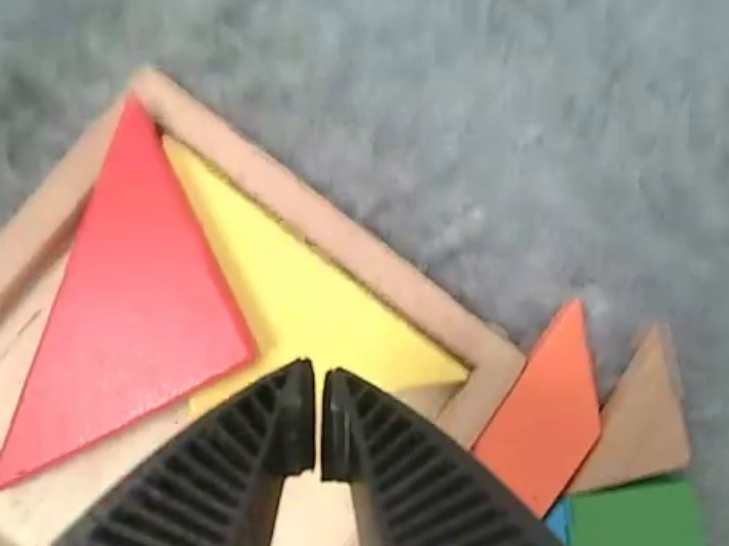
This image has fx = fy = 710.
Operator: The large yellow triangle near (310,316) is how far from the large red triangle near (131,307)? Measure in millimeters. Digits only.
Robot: 43
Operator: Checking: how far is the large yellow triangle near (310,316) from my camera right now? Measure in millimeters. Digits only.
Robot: 180
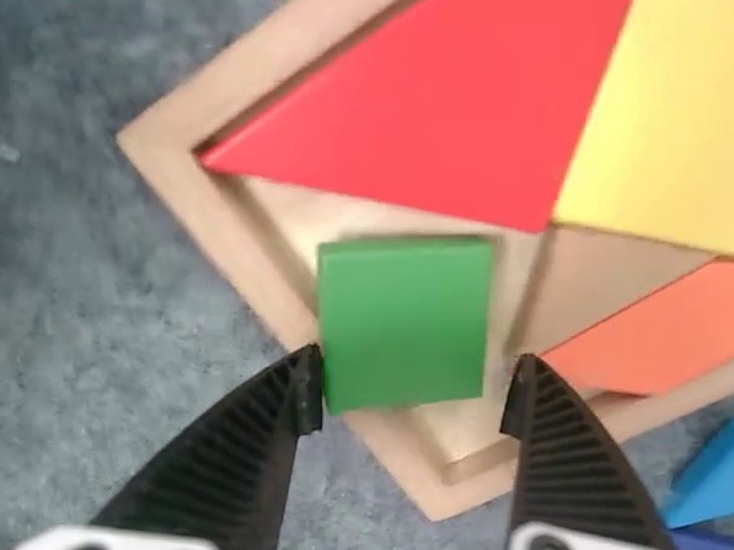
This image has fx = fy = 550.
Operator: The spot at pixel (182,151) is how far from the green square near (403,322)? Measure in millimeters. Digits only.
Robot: 56
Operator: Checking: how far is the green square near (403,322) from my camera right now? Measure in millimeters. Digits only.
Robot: 118
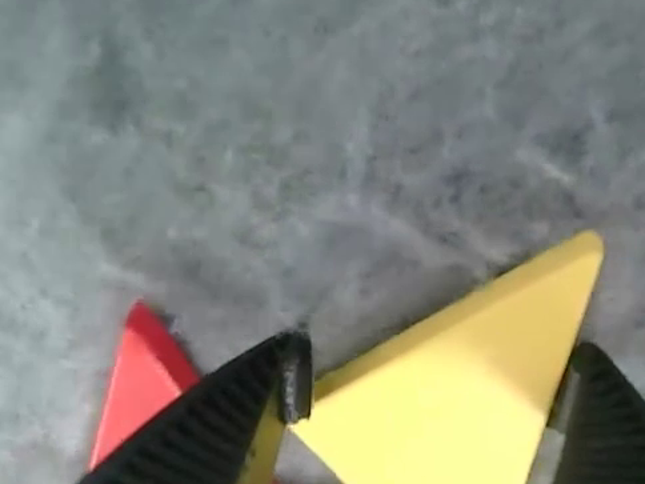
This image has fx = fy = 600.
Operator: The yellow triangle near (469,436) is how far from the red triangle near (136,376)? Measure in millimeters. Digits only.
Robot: 68
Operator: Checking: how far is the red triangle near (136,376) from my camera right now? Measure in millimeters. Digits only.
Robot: 123
